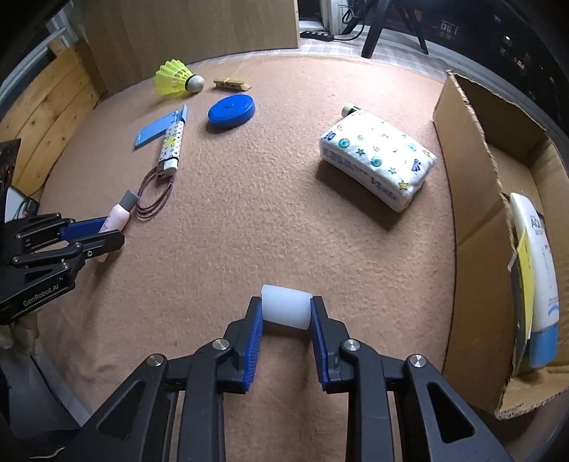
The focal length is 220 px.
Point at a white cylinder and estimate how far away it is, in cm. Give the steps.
Position in the image: (285, 308)
Opposite edges: (281, 325), (289, 288)
Apparent span = √((289 - 281)² + (325 - 288)²) = 38 px
True span ≈ 2.2 cm
Depth = focal length · true span / apparent span = 220 · 2.2 / 38 = 12.7 cm
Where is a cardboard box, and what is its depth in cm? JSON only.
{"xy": [462, 149], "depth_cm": 11.0}
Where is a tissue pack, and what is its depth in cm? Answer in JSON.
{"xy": [377, 160], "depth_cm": 12.5}
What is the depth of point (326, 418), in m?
0.10
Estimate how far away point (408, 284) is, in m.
0.12
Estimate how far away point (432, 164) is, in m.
0.12
